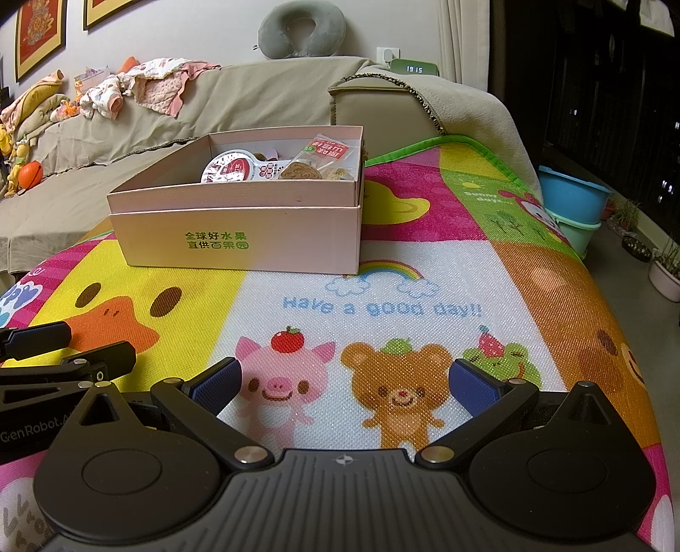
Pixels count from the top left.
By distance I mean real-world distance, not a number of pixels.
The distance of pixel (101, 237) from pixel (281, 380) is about 11.3 inches.
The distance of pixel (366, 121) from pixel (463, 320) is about 12.6 inches.
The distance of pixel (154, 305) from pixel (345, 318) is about 5.3 inches.
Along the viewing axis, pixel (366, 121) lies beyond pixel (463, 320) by 8.1 inches.
